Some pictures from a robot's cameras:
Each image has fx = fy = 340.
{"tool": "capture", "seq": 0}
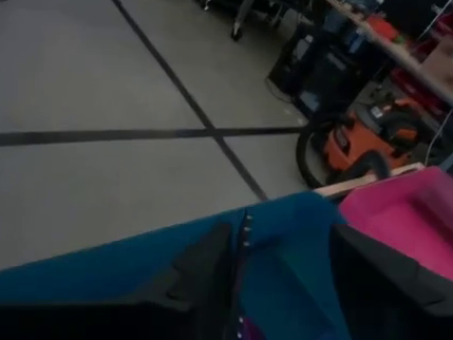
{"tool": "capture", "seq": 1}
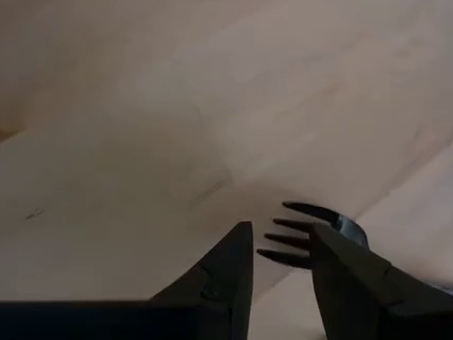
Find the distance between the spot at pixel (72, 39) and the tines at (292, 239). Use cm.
10
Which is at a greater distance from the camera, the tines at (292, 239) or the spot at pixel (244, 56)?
tines at (292, 239)
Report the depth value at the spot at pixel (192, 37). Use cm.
10
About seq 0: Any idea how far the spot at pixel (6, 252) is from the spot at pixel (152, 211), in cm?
49
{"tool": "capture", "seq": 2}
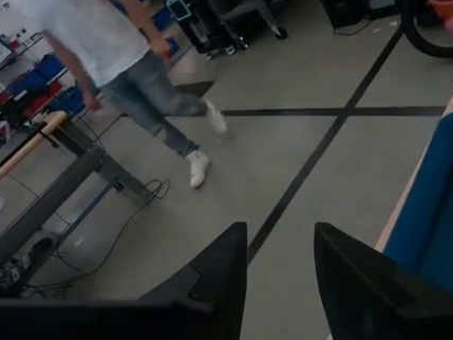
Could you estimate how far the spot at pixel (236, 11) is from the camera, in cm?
345
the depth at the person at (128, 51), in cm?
181
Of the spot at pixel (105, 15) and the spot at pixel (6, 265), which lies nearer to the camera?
spot at pixel (105, 15)
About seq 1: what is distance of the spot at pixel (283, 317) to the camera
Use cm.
14
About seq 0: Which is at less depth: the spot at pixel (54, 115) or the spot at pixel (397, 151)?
spot at pixel (54, 115)
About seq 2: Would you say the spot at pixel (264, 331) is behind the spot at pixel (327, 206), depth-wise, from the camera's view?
nope
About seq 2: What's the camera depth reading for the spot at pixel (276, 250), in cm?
152
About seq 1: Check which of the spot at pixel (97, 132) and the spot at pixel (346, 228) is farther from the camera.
spot at pixel (346, 228)
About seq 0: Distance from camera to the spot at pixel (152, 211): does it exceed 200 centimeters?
nope
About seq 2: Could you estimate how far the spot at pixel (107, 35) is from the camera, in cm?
174
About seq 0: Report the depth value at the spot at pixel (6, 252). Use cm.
105
